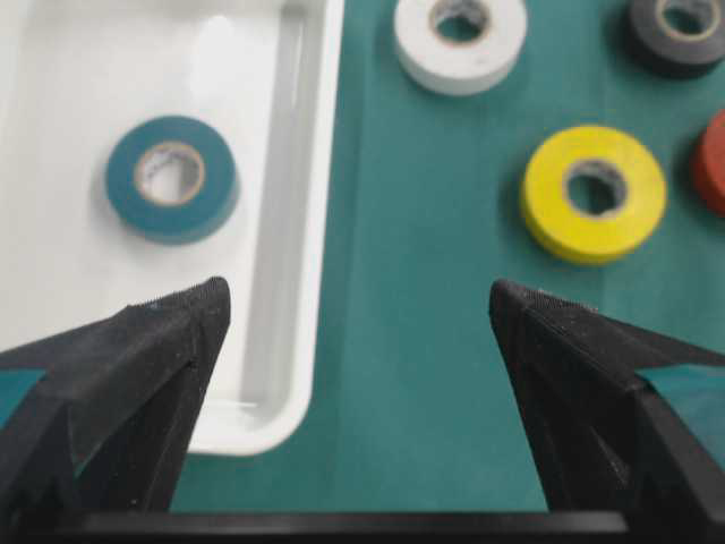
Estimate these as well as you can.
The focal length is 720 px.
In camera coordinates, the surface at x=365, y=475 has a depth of 36.5 cm.
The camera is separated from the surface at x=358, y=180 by 40.9 cm.
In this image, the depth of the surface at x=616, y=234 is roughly 37.8 cm.
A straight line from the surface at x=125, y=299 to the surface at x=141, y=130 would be 9.3 cm long.
